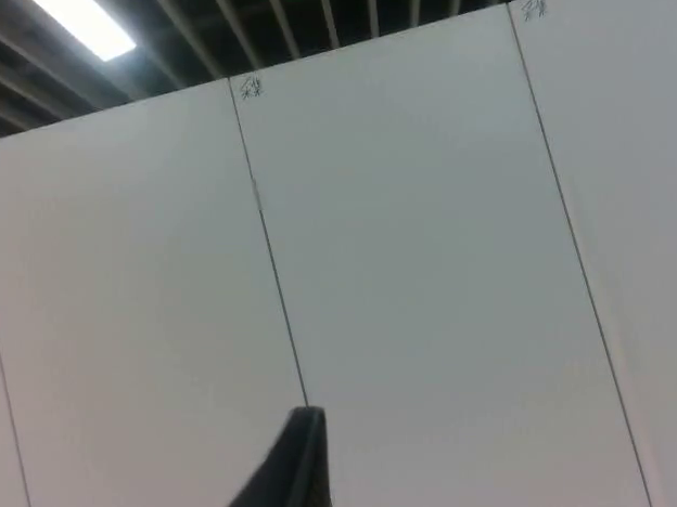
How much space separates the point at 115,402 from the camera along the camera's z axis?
0.94 metres

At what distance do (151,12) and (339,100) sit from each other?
203.5 cm

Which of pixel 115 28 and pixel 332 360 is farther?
pixel 115 28

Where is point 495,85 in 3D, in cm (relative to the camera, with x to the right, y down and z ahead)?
(21.4, -23.0, 91.6)

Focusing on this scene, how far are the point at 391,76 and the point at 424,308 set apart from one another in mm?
330

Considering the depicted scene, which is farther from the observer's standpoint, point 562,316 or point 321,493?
point 562,316

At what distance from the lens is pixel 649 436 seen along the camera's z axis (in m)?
0.83

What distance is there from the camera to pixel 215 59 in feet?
9.89

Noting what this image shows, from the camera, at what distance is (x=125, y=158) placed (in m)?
0.99

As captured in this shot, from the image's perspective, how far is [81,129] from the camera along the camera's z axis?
1.01 metres

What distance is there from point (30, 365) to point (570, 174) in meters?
0.80

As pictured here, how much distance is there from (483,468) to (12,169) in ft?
2.63

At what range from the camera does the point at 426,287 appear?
889mm

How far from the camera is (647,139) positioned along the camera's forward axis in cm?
87.1

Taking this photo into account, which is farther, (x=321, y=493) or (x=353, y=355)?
(x=353, y=355)

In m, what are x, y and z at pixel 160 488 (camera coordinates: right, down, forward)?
(-0.245, 0.322, 0.915)

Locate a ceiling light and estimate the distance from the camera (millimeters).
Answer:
(82,20), 2211 millimeters

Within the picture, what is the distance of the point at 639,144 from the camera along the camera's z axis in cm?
87.1
